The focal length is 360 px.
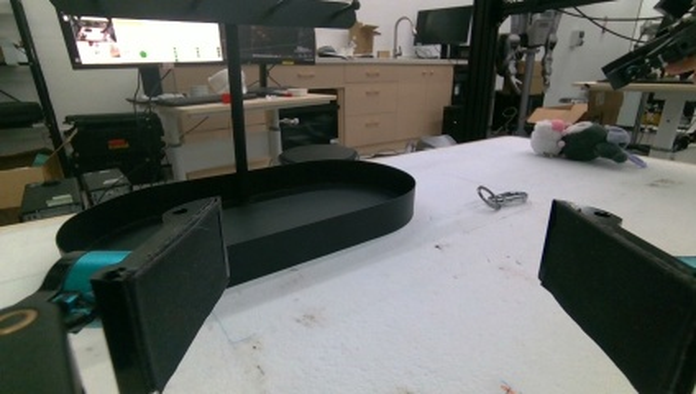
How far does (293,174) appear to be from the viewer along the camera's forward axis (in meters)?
0.41

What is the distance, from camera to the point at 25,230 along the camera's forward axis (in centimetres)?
31.8

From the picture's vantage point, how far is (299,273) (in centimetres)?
24.8

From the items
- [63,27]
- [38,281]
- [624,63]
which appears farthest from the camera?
[63,27]

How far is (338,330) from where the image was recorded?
19.4cm

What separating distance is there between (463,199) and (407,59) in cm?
307.6

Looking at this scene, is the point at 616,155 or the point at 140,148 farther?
the point at 140,148

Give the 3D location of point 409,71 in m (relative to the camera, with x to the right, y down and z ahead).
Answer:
(0.555, -1.137, 3.225)

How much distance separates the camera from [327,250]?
27.0 centimetres

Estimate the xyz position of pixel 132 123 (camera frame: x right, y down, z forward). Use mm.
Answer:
(-1461, -492, 2391)

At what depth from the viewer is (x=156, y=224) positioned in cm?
32.4

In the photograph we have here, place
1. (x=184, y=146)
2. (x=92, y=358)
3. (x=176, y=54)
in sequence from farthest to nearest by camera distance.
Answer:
(x=184, y=146) → (x=176, y=54) → (x=92, y=358)

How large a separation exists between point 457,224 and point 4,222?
245.3cm

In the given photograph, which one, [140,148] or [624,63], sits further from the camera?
[140,148]

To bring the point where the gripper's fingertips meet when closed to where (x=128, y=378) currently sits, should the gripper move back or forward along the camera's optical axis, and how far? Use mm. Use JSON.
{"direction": "back", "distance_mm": 53}

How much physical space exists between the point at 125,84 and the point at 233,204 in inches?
111.49

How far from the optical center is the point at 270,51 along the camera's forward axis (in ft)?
6.14

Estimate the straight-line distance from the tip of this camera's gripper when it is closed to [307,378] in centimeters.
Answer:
9.6

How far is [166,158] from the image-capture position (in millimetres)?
2674

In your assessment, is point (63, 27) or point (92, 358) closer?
point (92, 358)

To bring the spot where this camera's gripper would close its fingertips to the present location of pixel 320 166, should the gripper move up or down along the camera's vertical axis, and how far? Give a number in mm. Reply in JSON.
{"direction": "up", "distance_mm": 43}

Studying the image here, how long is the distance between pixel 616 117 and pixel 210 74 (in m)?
2.44

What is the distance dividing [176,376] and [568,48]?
5.43 metres

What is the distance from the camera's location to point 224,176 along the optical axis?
0.36 metres

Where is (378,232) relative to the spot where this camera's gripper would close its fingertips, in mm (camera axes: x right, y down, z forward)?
(15, 22, 182)

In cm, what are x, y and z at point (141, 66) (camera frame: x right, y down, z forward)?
(-84.7, -53.5, 145.2)

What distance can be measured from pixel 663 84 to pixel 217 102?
1.95 metres
